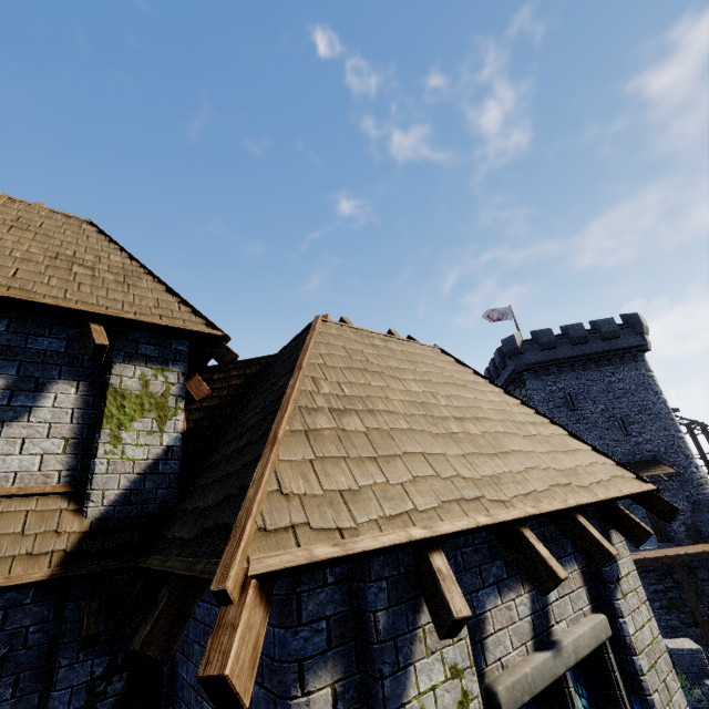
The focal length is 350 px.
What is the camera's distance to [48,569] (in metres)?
3.51

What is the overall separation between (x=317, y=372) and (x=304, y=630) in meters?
2.42

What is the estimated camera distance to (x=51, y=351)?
184 inches

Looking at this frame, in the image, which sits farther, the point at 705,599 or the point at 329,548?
the point at 705,599

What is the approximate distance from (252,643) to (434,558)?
4.85 feet

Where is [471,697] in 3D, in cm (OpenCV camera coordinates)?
(90, 264, 273)

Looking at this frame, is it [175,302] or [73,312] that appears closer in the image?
[73,312]

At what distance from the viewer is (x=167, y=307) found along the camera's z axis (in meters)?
5.64

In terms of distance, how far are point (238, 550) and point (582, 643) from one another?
419 centimetres

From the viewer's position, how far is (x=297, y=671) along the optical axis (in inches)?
90.9

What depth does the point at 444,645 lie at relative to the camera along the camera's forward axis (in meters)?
2.77

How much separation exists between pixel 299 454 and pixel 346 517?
2.03ft

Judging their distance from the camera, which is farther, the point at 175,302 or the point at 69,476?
the point at 175,302

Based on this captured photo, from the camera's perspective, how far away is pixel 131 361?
5.01 meters

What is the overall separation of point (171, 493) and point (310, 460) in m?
2.88

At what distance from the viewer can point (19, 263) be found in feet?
16.0

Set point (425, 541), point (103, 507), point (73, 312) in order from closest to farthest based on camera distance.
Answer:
point (425, 541)
point (103, 507)
point (73, 312)

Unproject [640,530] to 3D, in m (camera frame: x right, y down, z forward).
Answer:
(3.87, 2.38, 4.80)

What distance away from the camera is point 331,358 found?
15.5 feet

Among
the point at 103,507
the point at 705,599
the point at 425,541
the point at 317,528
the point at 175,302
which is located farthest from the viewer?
the point at 705,599

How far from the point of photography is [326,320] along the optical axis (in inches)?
229

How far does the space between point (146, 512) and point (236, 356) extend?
7.72ft

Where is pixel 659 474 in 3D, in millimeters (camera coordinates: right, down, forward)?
(21860, 8609, 25391)
